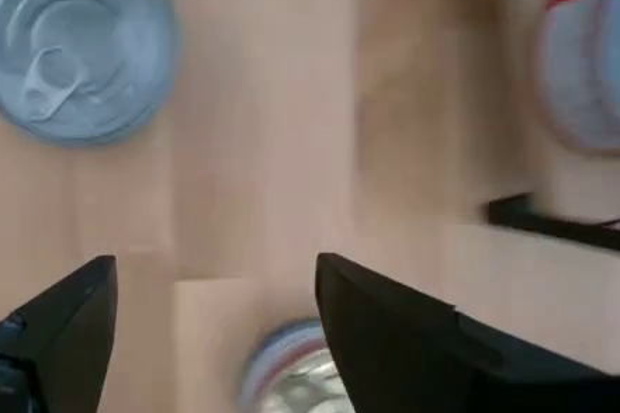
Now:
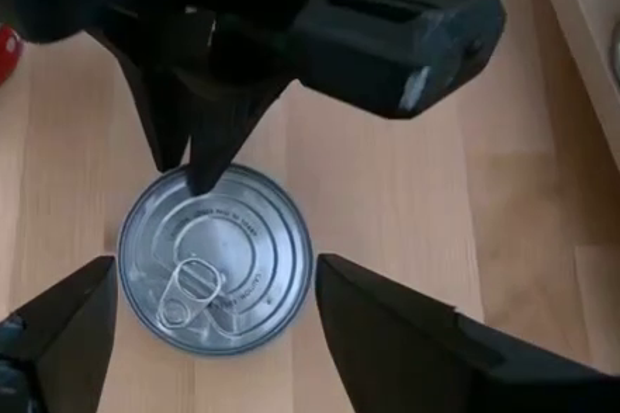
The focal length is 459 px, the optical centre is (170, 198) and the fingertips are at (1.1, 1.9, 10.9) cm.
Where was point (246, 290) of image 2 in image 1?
[110, 76]
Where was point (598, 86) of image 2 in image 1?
out of view
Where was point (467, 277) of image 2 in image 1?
[343, 63]
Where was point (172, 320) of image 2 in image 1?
[34, 112]
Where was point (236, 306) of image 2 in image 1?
[100, 94]
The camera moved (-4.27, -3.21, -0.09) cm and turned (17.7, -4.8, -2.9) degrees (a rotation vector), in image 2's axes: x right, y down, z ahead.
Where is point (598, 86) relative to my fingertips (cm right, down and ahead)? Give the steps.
Same point in image 1: out of view, so can't triangulate
Estimated depth ≈ 20.6 cm
Right of the camera ≈ 19.5 cm
Down from the camera ≈ -5.1 cm
From the fingertips = (right, down, depth) − fingertips = (19.5, -5.1, 20.6) − (1.1, 1.9, 10.9) = (18.4, -7.0, 9.7) cm
Between the fingers? no
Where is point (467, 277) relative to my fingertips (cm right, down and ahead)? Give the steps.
Same point in image 1: (343, 63)
Lens distortion: small
Corrected for the turn = (343, 63) rotated by (-17.7, 4.8, 2.9) degrees = (384, 216)
Shift in x = 384 − 467 = -83 px
Pixels from centre = 384 − 170 = 214 px
Depth = (focal length × move right − pixels from centre × move ahead) ÷ shift = (459 × (-4.27) − 214 × (-0.09)) ÷ (-83) = (-1959.93 − (-19.26)) ÷ (-83) = -1940.67 ÷ (-83) = 23.4 cm
Right of the camera ≈ 15.3 cm
Down from the camera ≈ 4.1 cm
From the fingertips = (right, down, depth) − fingertips = (15.3, 4.1, 23.4) − (1.1, 1.9, 10.9) = (14.2, 2.2, 12.5) cm
Between the fingers? no
